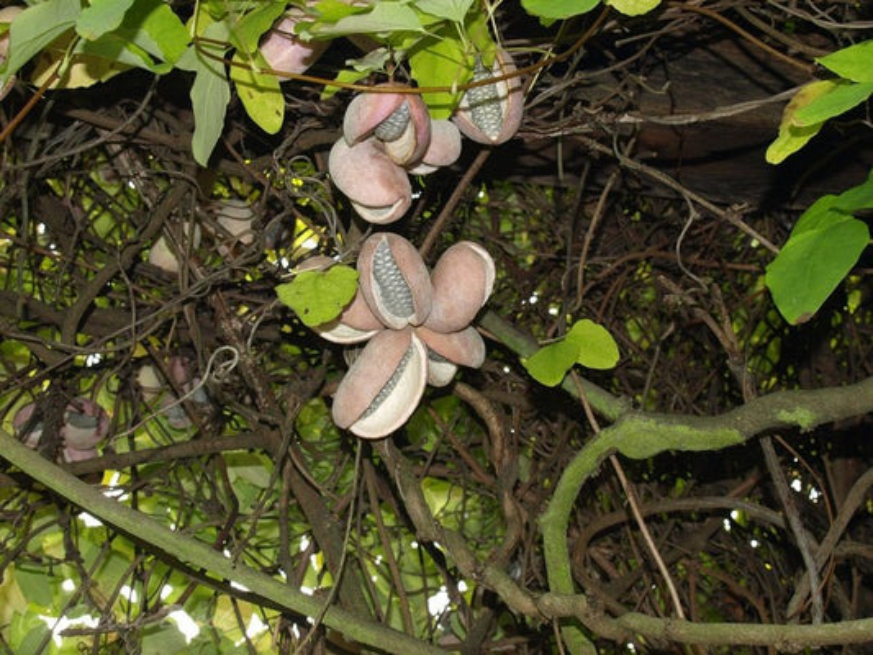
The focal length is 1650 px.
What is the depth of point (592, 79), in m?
1.240
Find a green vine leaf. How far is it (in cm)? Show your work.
Pixel: (208, 90)
Endpoints: (205, 164), (212, 23)
Size in pixels = √((212 - 205)² + (164 - 23)²) = 141 px
True size ≈ 9.3 cm
Depth = focal length × true size / size in pixels = 1650 × 9.3 / 141 = 108.8 cm
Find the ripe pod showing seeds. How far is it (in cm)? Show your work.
Pixel: (382, 385)
Endpoints: (352, 431), (413, 334)
Size in pixels = √((413 - 352)² + (431 - 334)²) = 115 px
True size ≈ 7.7 cm
Depth = focal length × true size / size in pixels = 1650 × 7.7 / 115 = 110.5 cm
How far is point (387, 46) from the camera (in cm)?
105.7
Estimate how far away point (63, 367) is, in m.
1.345
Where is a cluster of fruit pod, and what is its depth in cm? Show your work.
Pixel: (405, 329)
Endpoints: (351, 431), (461, 241)
Size in pixels = √((461 - 351)² + (431 - 241)²) = 220 px
True size ≈ 14.9 cm
Depth = focal length × true size / size in pixels = 1650 × 14.9 / 220 = 111.8 cm
